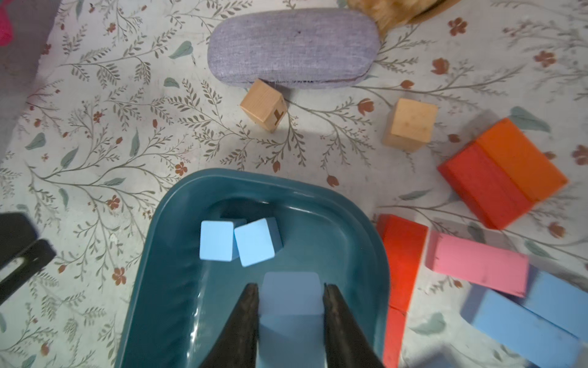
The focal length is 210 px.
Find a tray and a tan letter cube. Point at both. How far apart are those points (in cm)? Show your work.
Tray: at (186, 290), depth ≈ 18.5 cm
Tan letter cube: at (262, 104), depth ≈ 18.7 cm
Difference in the image plane ≈ 17.1 cm
Depth difference = 18.7 − 18.5 = 0.2 cm
Straight-line distance = √(difference in the image plane² + depth difference²) = √(17.1² + 0.2²) = 17.1 cm
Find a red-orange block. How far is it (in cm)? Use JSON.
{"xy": [480, 182], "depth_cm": 16.3}
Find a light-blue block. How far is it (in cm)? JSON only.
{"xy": [258, 238], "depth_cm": 17.0}
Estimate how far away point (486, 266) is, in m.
0.15
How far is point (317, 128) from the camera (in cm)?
20.6
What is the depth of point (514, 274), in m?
0.15
